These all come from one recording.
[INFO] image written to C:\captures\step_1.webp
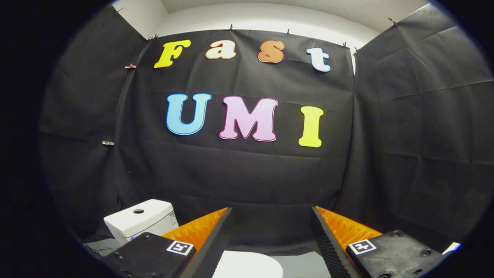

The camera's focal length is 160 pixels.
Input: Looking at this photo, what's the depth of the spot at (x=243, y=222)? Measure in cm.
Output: 98
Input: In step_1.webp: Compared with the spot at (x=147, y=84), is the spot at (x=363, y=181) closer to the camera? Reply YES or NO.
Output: YES
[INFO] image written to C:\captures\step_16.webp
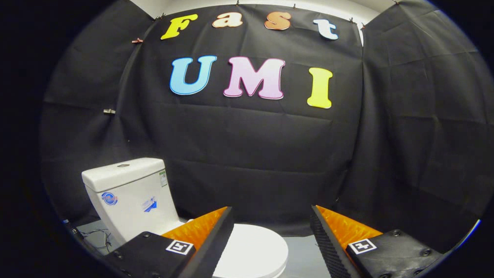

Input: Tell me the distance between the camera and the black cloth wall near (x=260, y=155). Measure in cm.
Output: 94
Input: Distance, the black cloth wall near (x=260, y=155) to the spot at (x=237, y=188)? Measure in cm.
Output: 30
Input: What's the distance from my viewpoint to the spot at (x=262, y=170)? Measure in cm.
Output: 96
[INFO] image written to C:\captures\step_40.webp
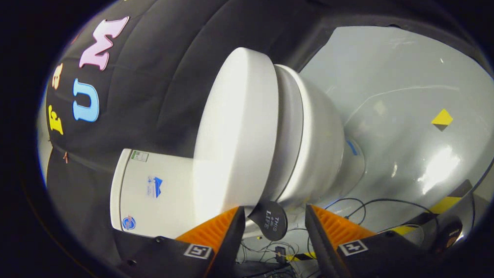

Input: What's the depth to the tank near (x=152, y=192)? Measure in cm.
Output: 41
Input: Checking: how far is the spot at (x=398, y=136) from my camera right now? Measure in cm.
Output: 29
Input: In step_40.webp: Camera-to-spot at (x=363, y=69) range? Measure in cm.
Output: 44
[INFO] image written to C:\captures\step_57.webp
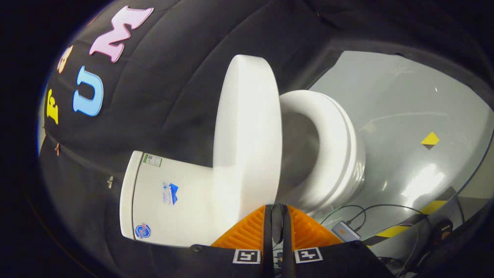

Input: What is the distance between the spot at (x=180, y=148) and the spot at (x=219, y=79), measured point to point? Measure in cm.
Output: 58
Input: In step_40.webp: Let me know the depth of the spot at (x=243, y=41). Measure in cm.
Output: 71
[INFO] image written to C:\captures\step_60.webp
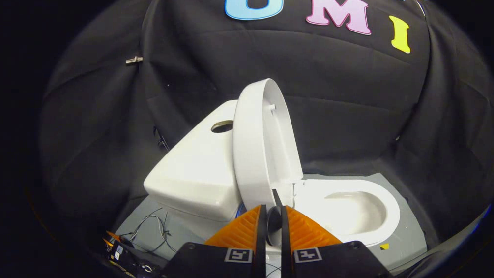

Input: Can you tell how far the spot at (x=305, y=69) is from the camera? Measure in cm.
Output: 68
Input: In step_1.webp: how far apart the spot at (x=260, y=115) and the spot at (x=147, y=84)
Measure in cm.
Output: 96
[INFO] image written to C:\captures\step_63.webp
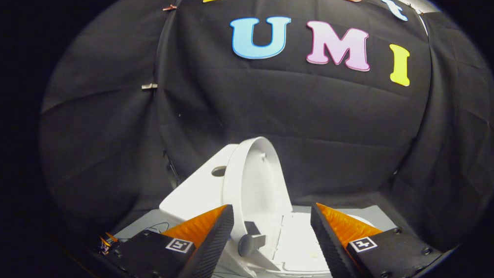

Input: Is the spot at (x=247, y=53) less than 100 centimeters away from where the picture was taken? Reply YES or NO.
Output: YES
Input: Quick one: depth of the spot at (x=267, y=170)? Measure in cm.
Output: 50
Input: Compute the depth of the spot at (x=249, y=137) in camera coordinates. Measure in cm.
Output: 95
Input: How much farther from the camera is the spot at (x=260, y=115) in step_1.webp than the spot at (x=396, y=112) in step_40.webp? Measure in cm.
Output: 67
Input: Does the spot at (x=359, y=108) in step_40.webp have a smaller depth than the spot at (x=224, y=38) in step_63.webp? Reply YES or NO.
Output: YES
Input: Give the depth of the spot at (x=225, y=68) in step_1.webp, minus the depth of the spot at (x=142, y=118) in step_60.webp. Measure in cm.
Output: 17
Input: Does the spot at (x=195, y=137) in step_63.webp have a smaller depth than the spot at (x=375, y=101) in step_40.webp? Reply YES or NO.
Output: NO
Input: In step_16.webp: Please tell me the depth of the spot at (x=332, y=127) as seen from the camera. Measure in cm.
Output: 88
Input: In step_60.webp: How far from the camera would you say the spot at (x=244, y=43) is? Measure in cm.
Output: 64
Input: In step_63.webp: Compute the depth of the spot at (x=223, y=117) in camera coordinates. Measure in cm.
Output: 93
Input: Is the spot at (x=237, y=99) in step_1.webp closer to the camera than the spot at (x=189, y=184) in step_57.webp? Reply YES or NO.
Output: NO
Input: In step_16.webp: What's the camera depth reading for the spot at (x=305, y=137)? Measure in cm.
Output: 91
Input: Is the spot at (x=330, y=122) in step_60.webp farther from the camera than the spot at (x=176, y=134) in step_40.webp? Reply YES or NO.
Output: NO
